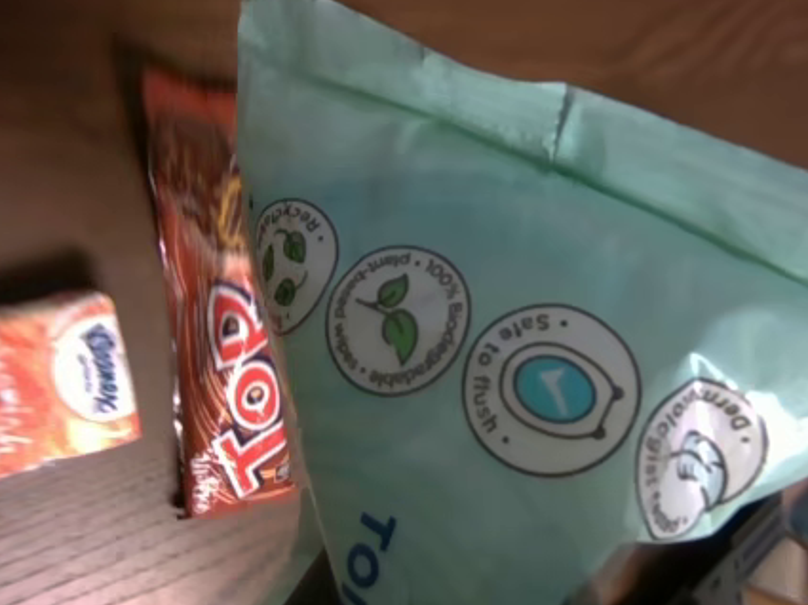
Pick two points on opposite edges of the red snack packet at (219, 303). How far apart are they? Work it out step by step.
Physical size ≈ 16.9 cm
Edge pixels: (196, 85), (241, 507)
Size in pixels = sqrt((241 - 196)^2 + (507 - 85)^2) = 424 px
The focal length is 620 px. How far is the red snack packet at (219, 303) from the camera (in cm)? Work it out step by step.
Distance = focal length * physical size / size in pixels = 620 * 16.9 / 424 = 24.7 cm
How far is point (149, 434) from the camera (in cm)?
24.9
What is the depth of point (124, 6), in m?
0.23
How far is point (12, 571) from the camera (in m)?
0.22
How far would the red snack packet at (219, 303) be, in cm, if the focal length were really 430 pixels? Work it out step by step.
Distance = focal length * physical size / size in pixels = 430 * 16.9 / 424 = 17.1 cm
